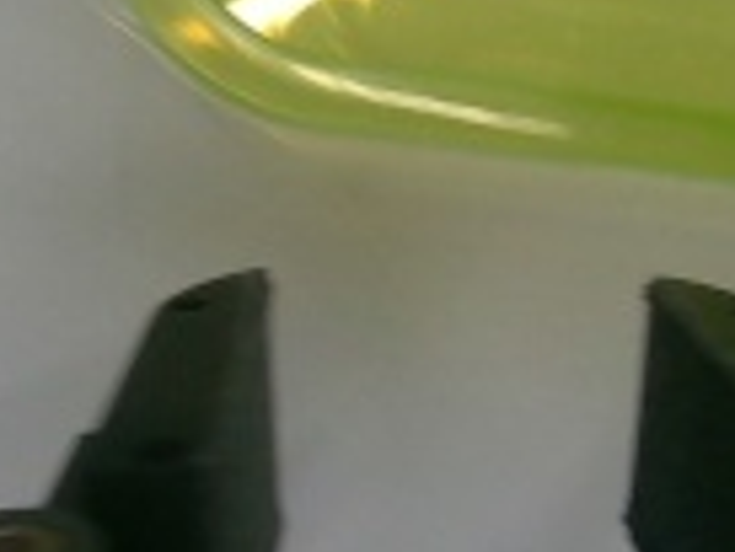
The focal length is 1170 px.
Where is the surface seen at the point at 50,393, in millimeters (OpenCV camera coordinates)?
(-40, 15, 146)

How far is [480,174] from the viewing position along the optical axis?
0.165 m

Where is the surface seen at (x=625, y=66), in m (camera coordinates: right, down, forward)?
(0.038, -0.030, 0.175)

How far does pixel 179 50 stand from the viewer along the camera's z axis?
156 millimetres

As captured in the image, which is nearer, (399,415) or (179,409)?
(179,409)

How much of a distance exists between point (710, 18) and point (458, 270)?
0.057 m

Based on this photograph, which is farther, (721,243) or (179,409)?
(721,243)

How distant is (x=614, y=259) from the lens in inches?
6.55

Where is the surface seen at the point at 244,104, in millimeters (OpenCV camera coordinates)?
(-16, -22, 156)

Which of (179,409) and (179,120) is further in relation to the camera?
(179,120)

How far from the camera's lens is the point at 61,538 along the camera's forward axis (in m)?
0.075

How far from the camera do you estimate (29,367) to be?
0.480 ft

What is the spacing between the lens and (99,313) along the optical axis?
0.491 ft

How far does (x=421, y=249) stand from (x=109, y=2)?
0.173ft

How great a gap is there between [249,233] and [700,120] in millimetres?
69

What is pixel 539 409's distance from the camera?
0.521 feet

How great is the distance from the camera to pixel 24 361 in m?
0.147

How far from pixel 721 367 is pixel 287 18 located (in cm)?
9.3

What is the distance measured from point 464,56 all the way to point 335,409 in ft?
0.178

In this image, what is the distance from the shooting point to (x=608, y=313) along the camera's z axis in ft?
0.539
